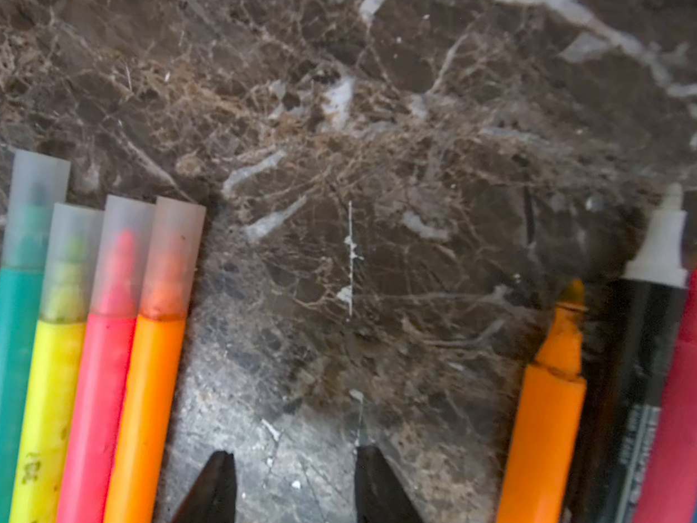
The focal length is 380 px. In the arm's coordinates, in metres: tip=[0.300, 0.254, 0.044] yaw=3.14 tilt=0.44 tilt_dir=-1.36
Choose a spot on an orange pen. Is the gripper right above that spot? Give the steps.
Orange pen: at (554, 385)
Spot straight below the gripper: (305, 414)
Offset right in the image ≈ 0.072 m
Offset up in the image ≈ 0.017 m
Image right, in the arm's axes = (cos(yaw), sin(yaw)) = (cos(3.14), sin(3.14)) = (-1.000, 0.002)
Image up, in the arm's axes = (-sin(yaw), cos(yaw)) = (-0.002, -1.000)
Move = offset right × image right + offset up × image up = 0.072 × (-1.000, 0.002) + 0.017 × (-0.002, -1.000) = (-0.072, -0.017) m
Goal = tip + move = (0.300, 0.254) + (-0.072, -0.017) = (0.228, 0.237) m
Length of the move = √((-0.072)² + (-0.017)²) = 0.074 m
Lined up (within 0.02 m)? 0.074 ≥ 0.02, so no
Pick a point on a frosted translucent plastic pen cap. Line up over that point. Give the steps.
Frosted translucent plastic pen cap: at (179, 217)
Spot straight below the gripper: (305, 414)
Offset right in the image ≈ -0.039 m
Offset up in the image ≈ 0.061 m
Image right, in the arm's axes = (cos(yaw), sin(yaw)) = (cos(3.14), sin(3.14)) = (-1.000, 0.002)
Image up, in the arm's axes = (-sin(yaw), cos(yaw)) = (-0.002, -1.000)
Move = offset right × image right + offset up × image up = -0.039 × (-1.000, 0.002) + 0.061 × (-0.002, -1.000) = (0.039, -0.061) m
Goal = tip + move = (0.300, 0.254) + (0.039, -0.061) = (0.339, 0.193) m
Length of the move = √(0.039² + (-0.061)²) = 0.072 m
Lined up before moving (within 0.02 m)? 0.072 ≥ 0.02, so no
